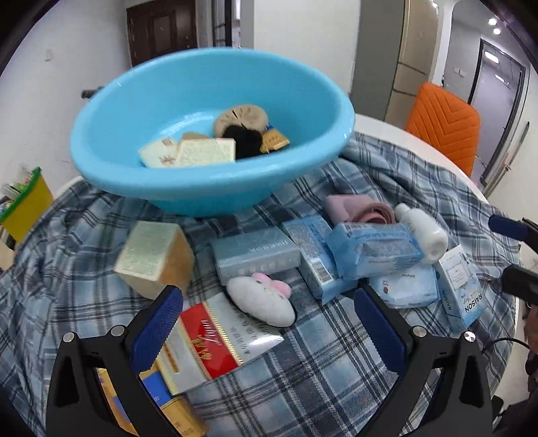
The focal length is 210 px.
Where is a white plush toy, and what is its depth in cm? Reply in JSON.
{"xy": [260, 296], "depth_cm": 12.2}
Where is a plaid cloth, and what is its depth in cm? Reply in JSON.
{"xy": [322, 383], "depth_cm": 12.2}
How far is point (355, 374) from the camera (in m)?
0.123
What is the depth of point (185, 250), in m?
0.166
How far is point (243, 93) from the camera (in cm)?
28.7
